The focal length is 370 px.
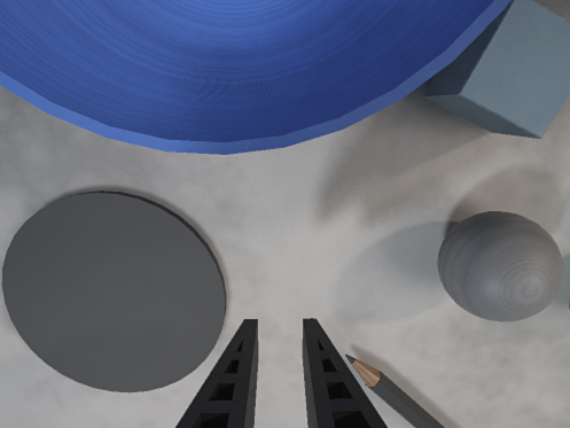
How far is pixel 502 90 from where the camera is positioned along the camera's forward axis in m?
0.108

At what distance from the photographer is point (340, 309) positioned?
162 mm

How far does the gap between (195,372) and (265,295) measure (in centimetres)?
5.1

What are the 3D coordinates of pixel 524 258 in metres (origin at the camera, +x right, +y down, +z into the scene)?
(0.074, 0.014, 0.115)

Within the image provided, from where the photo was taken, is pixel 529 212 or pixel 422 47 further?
pixel 529 212

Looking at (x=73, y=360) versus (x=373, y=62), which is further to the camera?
(x=73, y=360)

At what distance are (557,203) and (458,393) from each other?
0.095m

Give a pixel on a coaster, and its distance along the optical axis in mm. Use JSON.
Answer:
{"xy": [114, 292], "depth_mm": 156}

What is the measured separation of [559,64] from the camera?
4.19 inches

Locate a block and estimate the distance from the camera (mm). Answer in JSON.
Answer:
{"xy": [513, 71], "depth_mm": 107}

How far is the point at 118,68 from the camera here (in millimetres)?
110

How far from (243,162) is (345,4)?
6.4 centimetres

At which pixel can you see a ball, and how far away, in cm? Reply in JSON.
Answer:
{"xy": [500, 266], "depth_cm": 11.7}

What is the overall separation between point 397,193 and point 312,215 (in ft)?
0.113

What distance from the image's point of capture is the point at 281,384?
17.3 centimetres

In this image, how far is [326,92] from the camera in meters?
0.103

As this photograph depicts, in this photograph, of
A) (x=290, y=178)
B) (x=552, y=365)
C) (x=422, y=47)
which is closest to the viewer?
(x=422, y=47)

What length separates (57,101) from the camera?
91mm

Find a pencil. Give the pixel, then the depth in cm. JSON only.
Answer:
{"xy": [398, 399], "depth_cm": 16.4}

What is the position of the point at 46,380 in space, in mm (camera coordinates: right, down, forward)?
(-111, 77, 173)

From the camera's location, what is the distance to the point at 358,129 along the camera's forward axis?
14.1 cm
